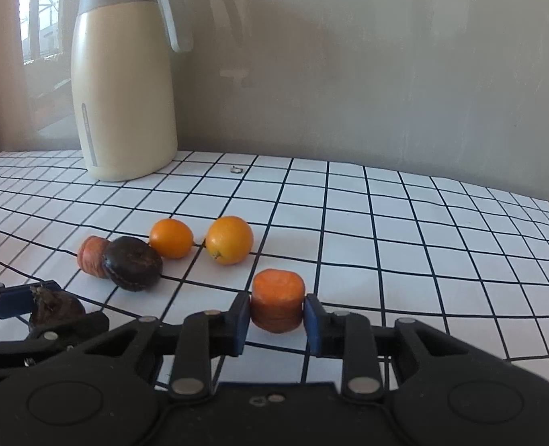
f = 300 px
how far away is the surface at (x=435, y=269) from the surface at (x=425, y=199)
(in cm) A rough figure will do. Reply in plain English.

The distance from the surface at (x=425, y=199) to the surface at (x=435, y=269) is 12 centimetres.

How much distance separates the camera from the surface at (x=235, y=89), in cm? A rough figure will do. Reply in plain English.

The surface at (x=235, y=89) lies at roughly 38 centimetres from the camera.

Distance between the surface at (x=235, y=89) and the surface at (x=100, y=438) please
(in cm) A rough figure will do. Reply in plain English.

The Euclidean distance from the surface at (x=235, y=89) to the surface at (x=100, y=438) measures 41 centimetres.

Tell me how far into the scene the surface at (x=264, y=18) sits, measured from the camera. (in cm) A rough figure will do. Reply in plain English.

From the viewpoint of this photo, the surface at (x=264, y=18) is 32 centimetres away.

Calculate the distance from the surface at (x=264, y=18) to the surface at (x=121, y=105). (in cm) A rough figure will do. Reply in plain English.

In the real scene, the surface at (x=264, y=18) and the surface at (x=121, y=105) are separated by 21 centimetres, point to point.

Are the camera and the surface at (x=435, y=269) separated by more than 10 centimetres? Return a boolean.

True

So how far away from us is the surface at (x=23, y=177) in this picture, in cm? A rough figure will do. Reply in plain English.

The range from the camera to the surface at (x=23, y=177) is 36 centimetres.

